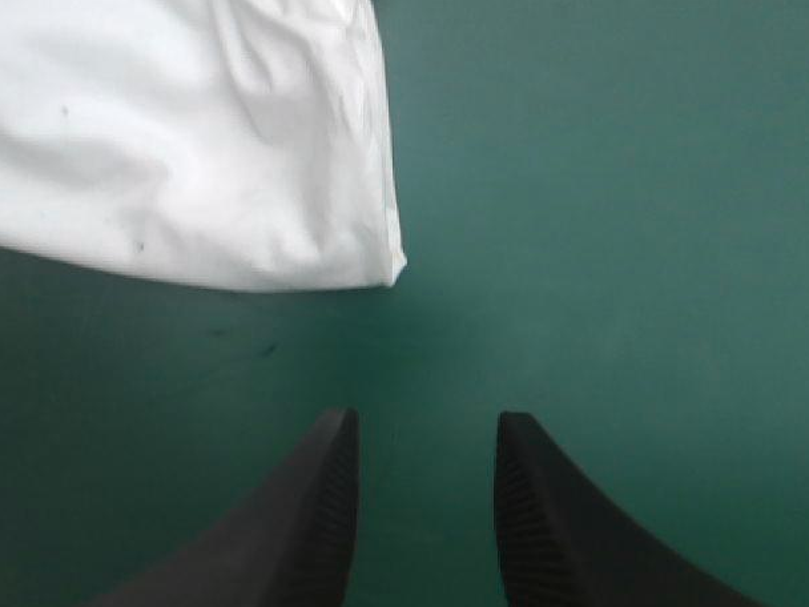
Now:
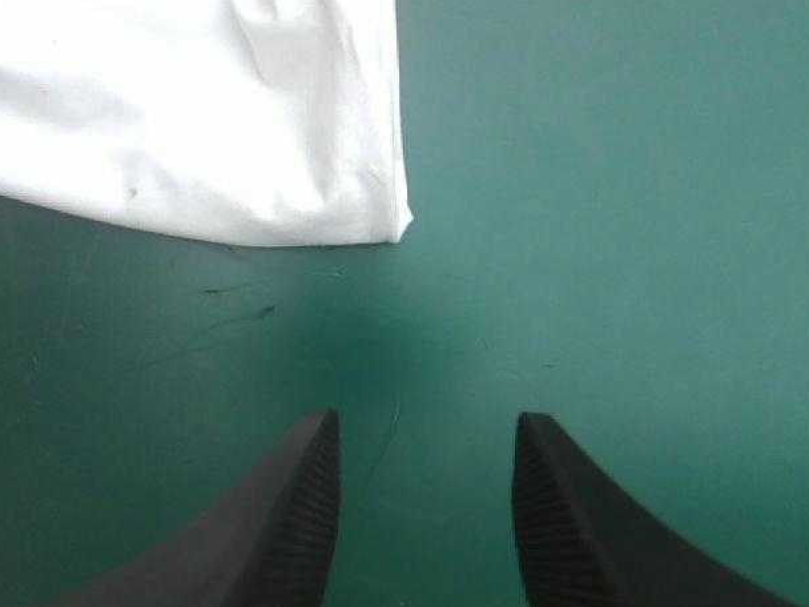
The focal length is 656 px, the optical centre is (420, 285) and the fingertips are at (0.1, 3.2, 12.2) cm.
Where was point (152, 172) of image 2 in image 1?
[158, 228]
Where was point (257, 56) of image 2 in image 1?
[255, 122]
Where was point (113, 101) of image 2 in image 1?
[121, 163]
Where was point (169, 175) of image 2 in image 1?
[175, 231]
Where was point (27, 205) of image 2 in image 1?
[39, 259]
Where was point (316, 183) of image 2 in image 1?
[312, 236]
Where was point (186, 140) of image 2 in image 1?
[190, 198]
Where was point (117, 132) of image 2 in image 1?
[124, 192]
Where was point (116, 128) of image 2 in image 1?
[123, 188]
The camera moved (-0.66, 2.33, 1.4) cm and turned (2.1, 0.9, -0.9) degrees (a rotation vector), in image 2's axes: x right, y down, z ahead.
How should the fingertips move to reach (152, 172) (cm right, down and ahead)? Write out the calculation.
Same point in image 1: (158, 228)
Lens distortion: small
Without the rotation = (158, 228) rotated by (-2.1, -0.9, 0.9) degrees = (147, 248)
Parallax in y = 248 - 172 = 76 px
Pixels from centre = 248 - 285 = -37 px
Depth = (focal length * move down - pixels from centre * move ahead) / parallax = (656 * 2.33 - (-37) * 1.4) / 76 = (1528.48 - (-51.8)) / 76 = 1580.28 / 76 = 20.8 cm
Right of the camera = (x - centre x) * depth / focal length = (152 - 420) * 20.8 / 656 = -8.5 cm
Down from the camera = (y - centre y) * depth / focal length = (172 - 285) * 20.8 / 656 = -3.6 cm
From the fingertips = (right, down, depth) - fingertips = (-8.5, -3.6, 20.8) - (0.1, 3.2, 12.2) = (-8.6, -6.8, 8.6) cm
Between the fingers? no
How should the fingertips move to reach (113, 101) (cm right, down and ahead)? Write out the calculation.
Same point in image 1: (121, 163)
Lens distortion: small
Without the rotation = (121, 163) rotated by (-2.1, -0.9, 0.9) degrees = (112, 182)
Parallax in y = 182 - 101 = 81 px
Pixels from centre = 182 - 285 = -103 px
Depth = (focal length * move down - pixels from centre * move ahead) / parallax = (656 * 2.33 - (-103) * 1.4) / 81 = (1528.48 - (-144.2)) / 81 = 1672.68 / 81 = 20.7 cm
Right of the camera: about -9.5 cm
Down from the camera: about -5.7 cm
From the fingertips = (right, down, depth) - fingertips = (-9.5, -5.7, 20.7) - (0.1, 3.2, 12.2) = (-9.6, -8.9, 8.5) cm
Between the fingers? no
